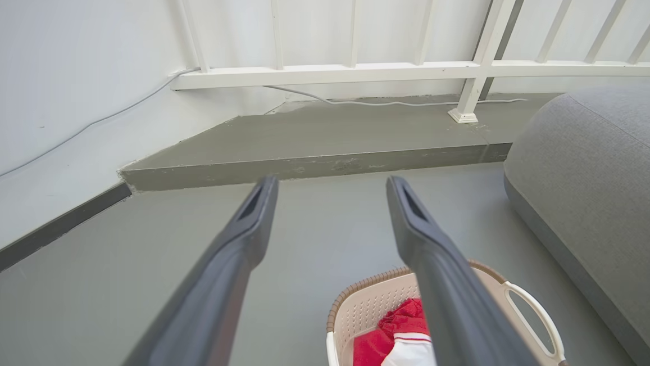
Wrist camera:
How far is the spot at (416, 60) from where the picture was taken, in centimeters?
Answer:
Approx. 74.8 cm
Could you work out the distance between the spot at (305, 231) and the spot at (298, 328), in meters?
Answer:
Approx. 0.211 m
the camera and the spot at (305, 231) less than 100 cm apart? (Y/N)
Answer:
Y
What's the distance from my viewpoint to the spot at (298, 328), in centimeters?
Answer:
Approx. 50.1 cm
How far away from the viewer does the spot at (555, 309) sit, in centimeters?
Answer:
Approx. 51.8 cm
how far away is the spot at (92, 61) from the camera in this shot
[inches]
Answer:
Approx. 20.9 in
